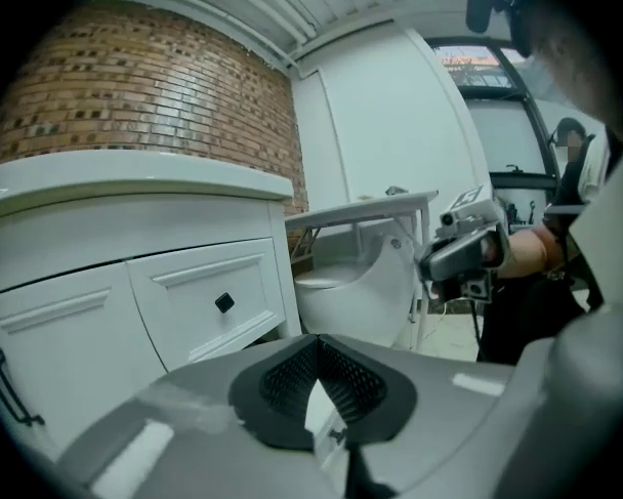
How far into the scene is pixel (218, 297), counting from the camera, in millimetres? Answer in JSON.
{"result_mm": 254}
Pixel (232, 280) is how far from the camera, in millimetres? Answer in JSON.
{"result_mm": 281}
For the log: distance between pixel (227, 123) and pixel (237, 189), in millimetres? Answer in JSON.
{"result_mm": 861}
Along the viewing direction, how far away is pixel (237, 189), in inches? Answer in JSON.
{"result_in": 10.7}
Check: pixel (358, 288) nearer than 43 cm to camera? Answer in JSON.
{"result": false}
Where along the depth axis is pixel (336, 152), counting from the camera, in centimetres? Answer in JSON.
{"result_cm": 113.7}
